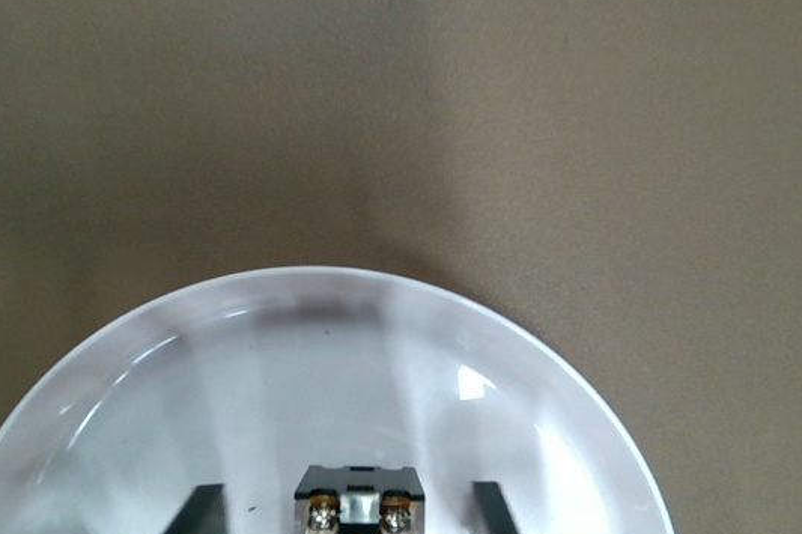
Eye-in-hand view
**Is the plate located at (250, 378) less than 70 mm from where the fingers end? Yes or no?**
yes

